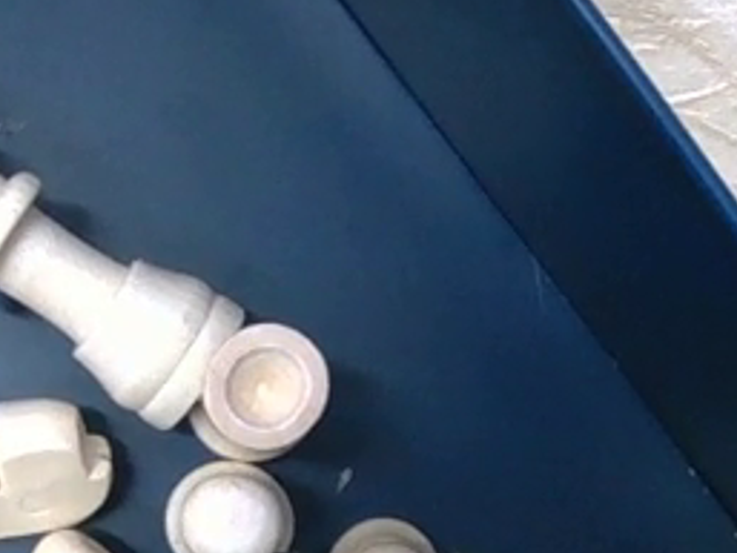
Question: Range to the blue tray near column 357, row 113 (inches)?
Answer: Looks like 6.7 in.

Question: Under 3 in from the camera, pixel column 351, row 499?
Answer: Nope

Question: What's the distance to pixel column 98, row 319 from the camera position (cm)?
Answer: The camera is 14.7 cm from pixel column 98, row 319.

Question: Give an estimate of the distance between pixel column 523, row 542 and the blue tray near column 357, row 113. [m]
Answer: Looks like 0.062 m.

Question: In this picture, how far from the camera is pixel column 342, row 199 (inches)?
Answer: I'd estimate 6.7 in.

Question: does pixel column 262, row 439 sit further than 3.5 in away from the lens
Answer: Yep

